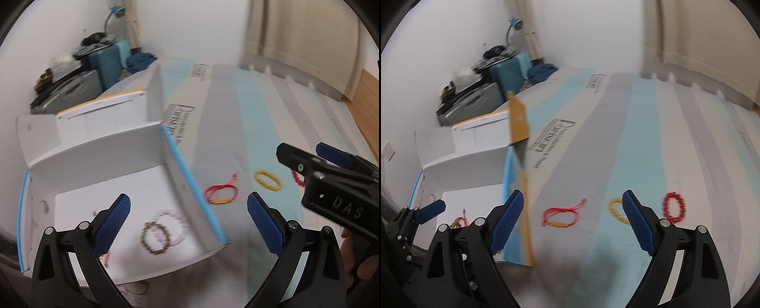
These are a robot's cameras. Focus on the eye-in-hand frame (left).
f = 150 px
(1) Which is closer: the white open box seen at 99,147, point 278,122?
Solution: The white open box seen at 99,147.
(2) Can you measure point 148,120 to the white open box seen at 99,147?
Solution: 10.2 inches.
(3) What is the distance between the camera and point 148,120?
Solution: 18.9 inches.
(4) From point 278,122, how far is point 138,69?
Solution: 38.6 inches.
(5) At what distance from the camera does point 287,76 appear?
Solution: 36.0 inches.
(6) Depth reading at point 266,88?
Solution: 30.1 inches.
